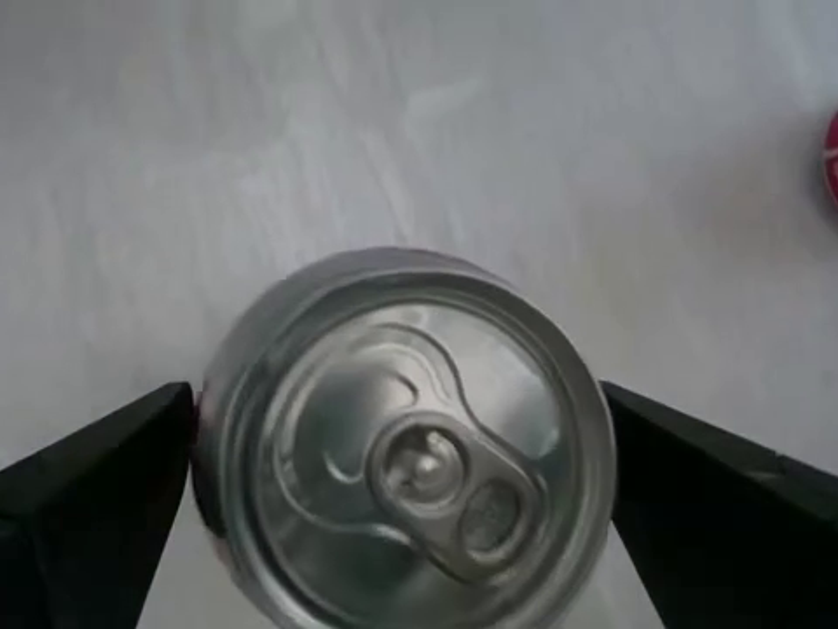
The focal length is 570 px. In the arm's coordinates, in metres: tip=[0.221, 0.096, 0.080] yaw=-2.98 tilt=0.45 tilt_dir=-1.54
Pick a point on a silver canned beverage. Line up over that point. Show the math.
Silver canned beverage: at (405, 435)
Spot straight below the gripper: (396, 409)
Offset right in the image ≈ -0.003 m
Offset up in the image ≈ -0.001 m
Image right, in the arm's axes = (cos(yaw), sin(yaw)) = (cos(-2.98), sin(-2.98)) = (-0.987, -0.161)
Image up, in the arm's axes = (-sin(yaw), cos(yaw)) = (0.161, -0.987)
Move = offset right · image right + offset up · image up = -0.003 · (-0.987, -0.161) + (-0.001) · (0.161, -0.987) = (0.003, 0.001) m
Target = tip + move = (0.221, 0.096) + (0.003, 0.001) = (0.224, 0.097) m
Distance to move = √(0.003² + 0.001²) = 0.003 m
Lined up already (within 0.02 m)? 0.003 < 0.02, so yes
